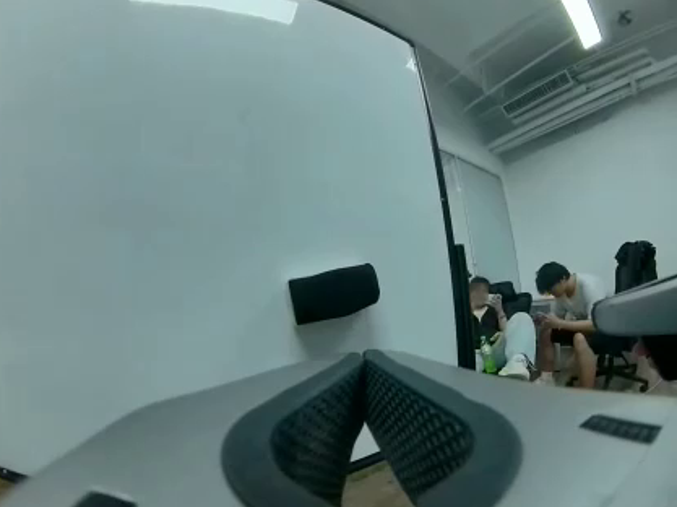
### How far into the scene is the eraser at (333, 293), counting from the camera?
0.270 m.

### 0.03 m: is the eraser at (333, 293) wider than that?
Yep.

